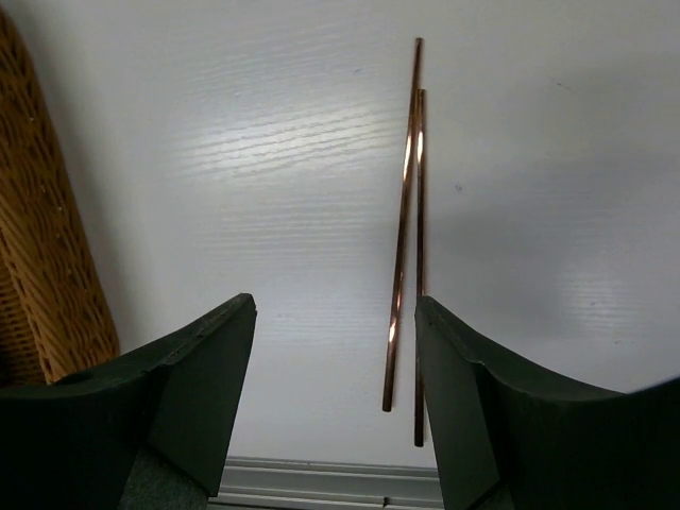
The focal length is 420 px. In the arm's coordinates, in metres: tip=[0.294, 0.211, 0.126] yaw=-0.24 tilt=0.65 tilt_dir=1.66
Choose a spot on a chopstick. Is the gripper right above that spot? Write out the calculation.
Chopstick: pixel (397, 289)
Where the gripper would land: (385, 238)
Offset right in the picture ≈ 0.010 m
Offset up in the picture ≈ -0.032 m
Picture right, in the arm's axes = (cos(yaw), sin(yaw)) = (cos(-0.24), sin(-0.24)) = (0.971, -0.238)
Picture up, in the arm's axes = (-sin(yaw), cos(yaw)) = (0.238, 0.971)
Move = offset right × picture right + offset up × picture up = 0.010 × (0.971, -0.238) + (-0.032) × (0.238, 0.971) = (0.002, -0.033) m
New position = tip + move = (0.294, 0.211) + (0.002, -0.033) = (0.296, 0.178) m
Distance to move = √(0.002² + (-0.033)²) = 0.033 m
Lined up (within 0.02 m)? 0.033 ≥ 0.02, so no
